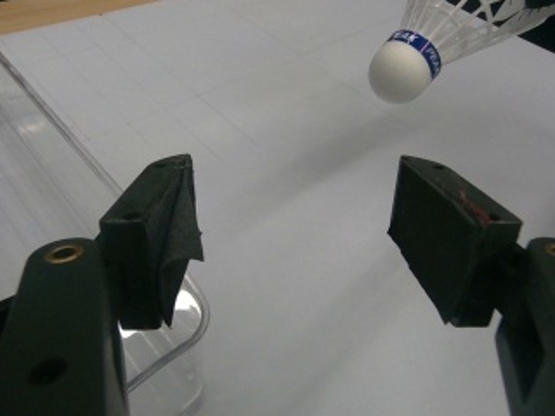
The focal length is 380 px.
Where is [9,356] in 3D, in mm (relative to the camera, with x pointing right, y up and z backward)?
(-37, -20, -51)

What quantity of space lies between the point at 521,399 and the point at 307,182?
0.654 ft

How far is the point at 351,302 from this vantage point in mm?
205

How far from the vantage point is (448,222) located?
85 millimetres

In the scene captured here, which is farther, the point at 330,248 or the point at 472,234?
the point at 330,248

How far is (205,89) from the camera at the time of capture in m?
0.306

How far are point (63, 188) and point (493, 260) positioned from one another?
0.226 metres

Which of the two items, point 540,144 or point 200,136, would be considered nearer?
point 200,136

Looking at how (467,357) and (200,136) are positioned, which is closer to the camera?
(467,357)

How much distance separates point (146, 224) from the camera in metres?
0.072

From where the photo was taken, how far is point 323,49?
1.240 feet

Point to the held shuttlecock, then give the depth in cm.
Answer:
(415, 52), 15.1 cm

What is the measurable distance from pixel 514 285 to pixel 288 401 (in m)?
0.126

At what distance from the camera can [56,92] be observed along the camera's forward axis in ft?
0.902

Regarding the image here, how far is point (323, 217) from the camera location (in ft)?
0.788

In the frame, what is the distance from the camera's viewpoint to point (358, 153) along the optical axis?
0.285 metres

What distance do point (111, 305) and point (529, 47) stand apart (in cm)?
55.3

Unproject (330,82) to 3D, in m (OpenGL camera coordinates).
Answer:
(0.048, 0.114, -0.340)
